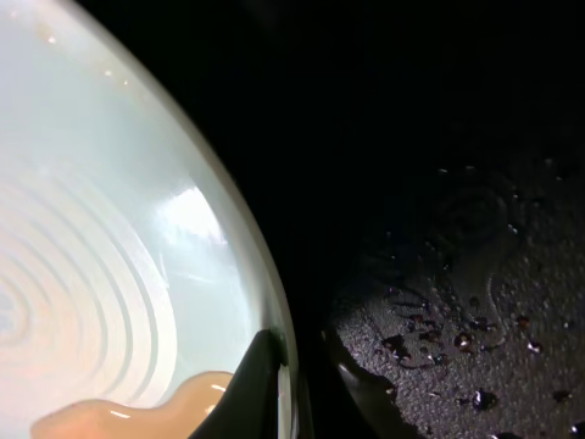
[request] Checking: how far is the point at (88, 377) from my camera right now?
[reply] In this image, the depth of the point at (88, 377) is roughly 11.8 cm.
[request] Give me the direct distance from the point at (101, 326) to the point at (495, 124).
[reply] Measured point to point, the point at (101, 326) and the point at (495, 124) are 10.8 cm apart.
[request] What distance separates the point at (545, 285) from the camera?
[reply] The depth of the point at (545, 285) is 8.6 cm.
